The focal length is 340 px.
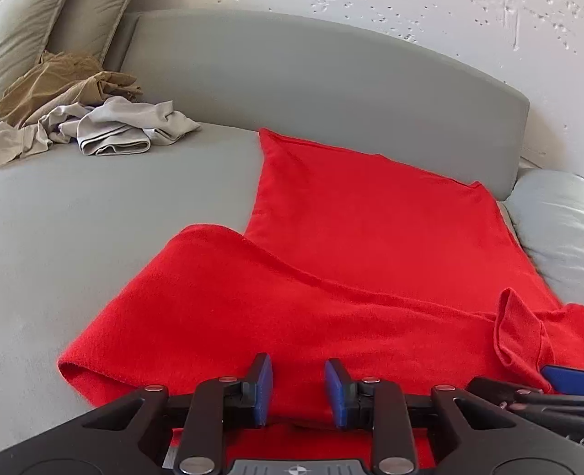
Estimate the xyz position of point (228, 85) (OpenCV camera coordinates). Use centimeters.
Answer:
(-12.0, -29.5, 60.2)

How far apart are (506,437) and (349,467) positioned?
3.8cm

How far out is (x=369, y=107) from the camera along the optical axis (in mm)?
576

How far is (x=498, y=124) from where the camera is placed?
1.795 ft

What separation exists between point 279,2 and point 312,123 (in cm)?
34.1

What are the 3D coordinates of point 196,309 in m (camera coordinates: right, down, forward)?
(-0.048, 0.035, 0.162)

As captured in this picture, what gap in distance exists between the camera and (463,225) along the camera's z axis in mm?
403

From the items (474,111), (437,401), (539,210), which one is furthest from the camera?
(474,111)

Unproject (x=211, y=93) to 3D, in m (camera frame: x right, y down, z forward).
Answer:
(-0.156, -0.285, 0.608)

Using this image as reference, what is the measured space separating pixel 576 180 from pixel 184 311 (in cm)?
78.3

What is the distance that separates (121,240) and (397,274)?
0.744 feet

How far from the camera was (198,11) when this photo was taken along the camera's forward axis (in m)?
0.599

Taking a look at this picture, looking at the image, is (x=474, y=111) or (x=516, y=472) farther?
(x=474, y=111)

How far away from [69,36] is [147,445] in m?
0.804

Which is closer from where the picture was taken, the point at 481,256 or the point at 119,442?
the point at 119,442

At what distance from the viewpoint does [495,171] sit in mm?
560

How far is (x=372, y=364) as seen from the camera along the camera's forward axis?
157 millimetres

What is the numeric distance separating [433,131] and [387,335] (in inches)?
19.98

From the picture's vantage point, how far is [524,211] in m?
0.495

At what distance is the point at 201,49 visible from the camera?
1.969 feet

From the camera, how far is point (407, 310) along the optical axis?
19.5 cm

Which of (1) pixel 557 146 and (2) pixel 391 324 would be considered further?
(1) pixel 557 146

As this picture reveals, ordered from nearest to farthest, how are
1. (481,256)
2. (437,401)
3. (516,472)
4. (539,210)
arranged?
(516,472)
(437,401)
(481,256)
(539,210)
